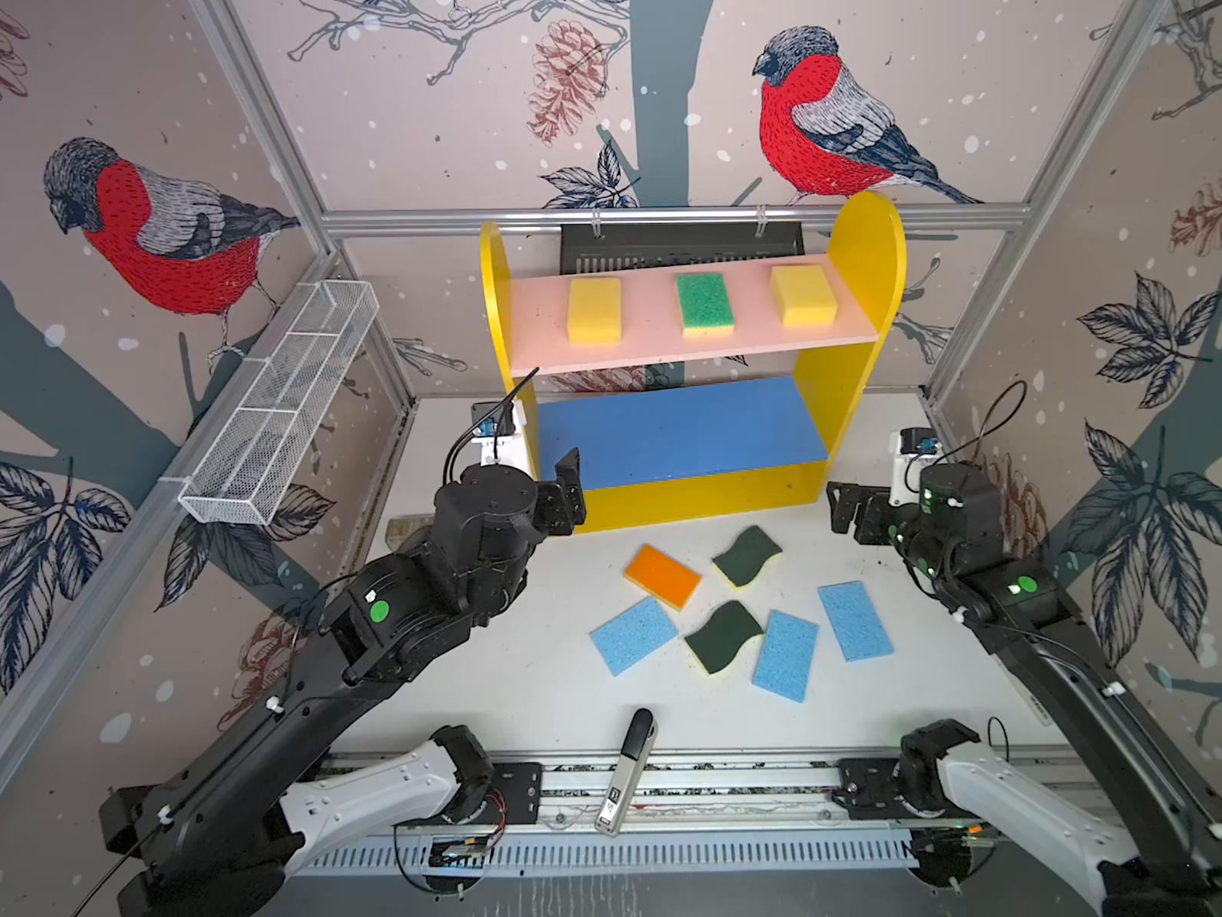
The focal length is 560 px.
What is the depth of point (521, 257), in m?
1.022
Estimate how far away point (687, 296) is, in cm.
76.5
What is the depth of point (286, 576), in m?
0.877
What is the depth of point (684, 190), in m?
0.950
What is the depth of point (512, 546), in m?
0.424
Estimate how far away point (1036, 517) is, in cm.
95.1
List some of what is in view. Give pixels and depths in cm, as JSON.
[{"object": "green yellow sponge", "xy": [704, 299], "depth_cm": 75.6}, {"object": "orange sponge", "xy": [661, 578], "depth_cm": 94.8}, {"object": "white wire mesh basket", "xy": [255, 446], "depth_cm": 74.1}, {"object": "black silver handheld tool", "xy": [642, 732], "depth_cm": 74.7}, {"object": "black vent panel", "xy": [582, 247], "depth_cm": 94.8}, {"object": "pink upper shelf board", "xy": [651, 335], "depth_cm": 73.9}]
